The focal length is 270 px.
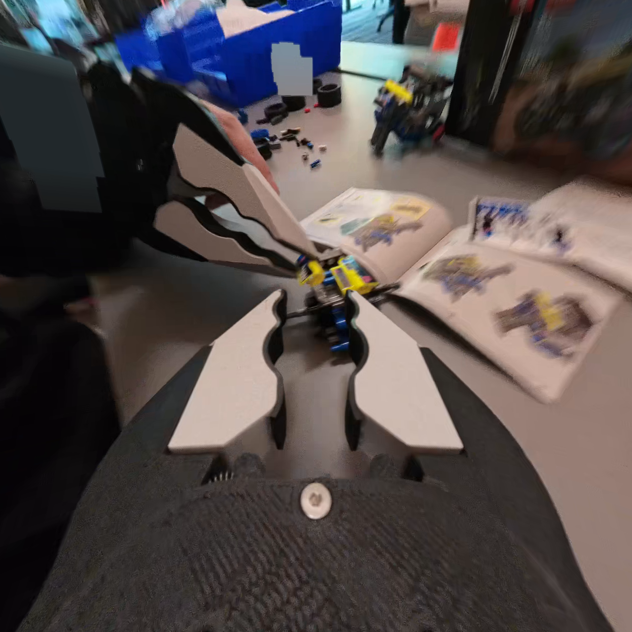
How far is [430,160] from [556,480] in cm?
34.5

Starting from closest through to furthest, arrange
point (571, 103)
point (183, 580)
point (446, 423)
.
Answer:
point (183, 580) → point (446, 423) → point (571, 103)

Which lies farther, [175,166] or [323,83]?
[323,83]

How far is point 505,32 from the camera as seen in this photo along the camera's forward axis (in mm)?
249

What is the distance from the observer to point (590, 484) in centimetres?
14.0

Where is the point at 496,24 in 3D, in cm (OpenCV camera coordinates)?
(17.1, -27.6, 25.1)

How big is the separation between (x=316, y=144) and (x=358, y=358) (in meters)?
0.414

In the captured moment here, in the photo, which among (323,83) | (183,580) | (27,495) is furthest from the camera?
(323,83)

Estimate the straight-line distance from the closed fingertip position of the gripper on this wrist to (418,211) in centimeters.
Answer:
16.2

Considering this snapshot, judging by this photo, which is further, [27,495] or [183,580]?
[27,495]

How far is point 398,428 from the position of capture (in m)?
0.067

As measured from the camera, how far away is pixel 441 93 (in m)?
0.317

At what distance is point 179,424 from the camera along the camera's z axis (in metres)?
0.067

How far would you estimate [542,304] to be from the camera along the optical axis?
193 millimetres

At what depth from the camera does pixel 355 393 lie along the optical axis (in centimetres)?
7.7

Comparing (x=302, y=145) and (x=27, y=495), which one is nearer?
(x=27, y=495)

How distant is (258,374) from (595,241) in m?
0.295

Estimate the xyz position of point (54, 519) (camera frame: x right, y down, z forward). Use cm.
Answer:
(-15.2, 11.8, 15.4)

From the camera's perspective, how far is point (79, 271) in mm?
291

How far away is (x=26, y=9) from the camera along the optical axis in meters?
2.119

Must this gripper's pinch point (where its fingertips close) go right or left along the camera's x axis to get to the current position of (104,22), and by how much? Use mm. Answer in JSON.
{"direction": "left", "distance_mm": 929}

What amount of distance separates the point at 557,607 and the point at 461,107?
16.63 inches

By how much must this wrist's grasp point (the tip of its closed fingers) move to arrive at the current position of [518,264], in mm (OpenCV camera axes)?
(160, -26, 57)

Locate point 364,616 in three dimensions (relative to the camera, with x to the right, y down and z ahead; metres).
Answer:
(0.007, 0.043, 0.038)

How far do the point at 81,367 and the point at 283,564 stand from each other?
257 mm

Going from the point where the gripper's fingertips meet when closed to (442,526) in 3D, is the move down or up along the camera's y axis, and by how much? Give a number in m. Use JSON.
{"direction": "down", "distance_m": 0.051}

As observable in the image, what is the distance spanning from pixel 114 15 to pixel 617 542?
6.672 ft
